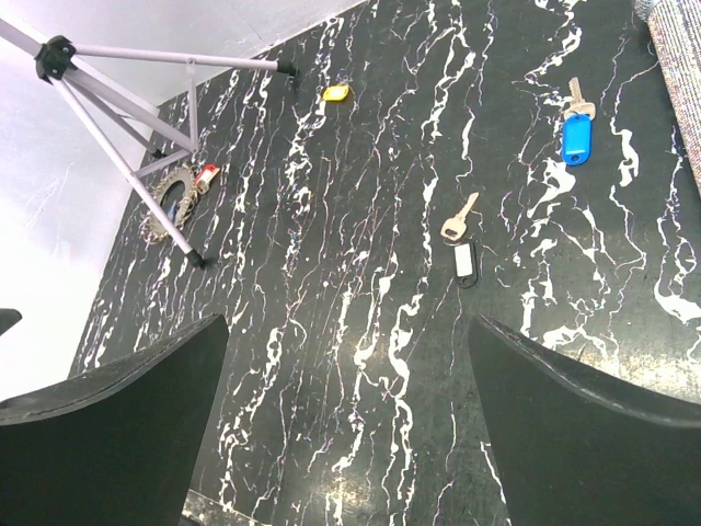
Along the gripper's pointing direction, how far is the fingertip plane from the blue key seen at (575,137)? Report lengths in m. roughly 0.247 metres
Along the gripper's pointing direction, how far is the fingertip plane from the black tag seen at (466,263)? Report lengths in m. roughly 0.177 metres
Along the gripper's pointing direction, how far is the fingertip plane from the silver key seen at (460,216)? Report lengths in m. roughly 0.227 metres
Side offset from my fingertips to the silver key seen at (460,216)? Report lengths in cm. right: 10.7 centimetres
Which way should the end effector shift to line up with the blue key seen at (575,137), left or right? right
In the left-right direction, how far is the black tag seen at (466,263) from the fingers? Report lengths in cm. right: 10.7 centimetres
